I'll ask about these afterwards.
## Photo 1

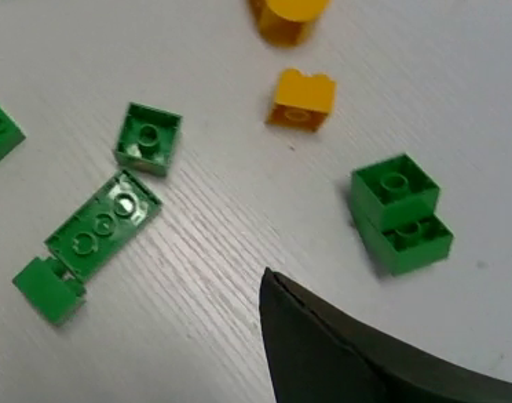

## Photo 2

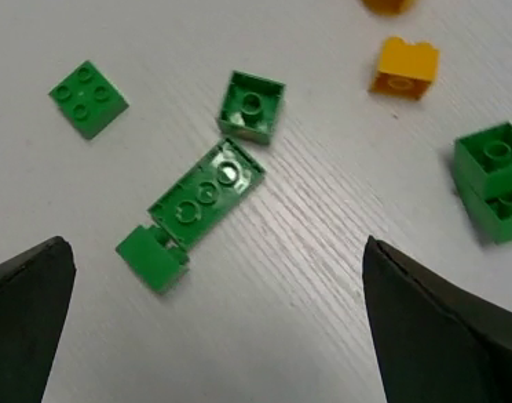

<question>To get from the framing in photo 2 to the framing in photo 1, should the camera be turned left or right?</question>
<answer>Right</answer>
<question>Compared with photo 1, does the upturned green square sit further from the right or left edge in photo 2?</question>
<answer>Left</answer>
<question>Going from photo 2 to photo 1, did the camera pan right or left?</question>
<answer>Right</answer>
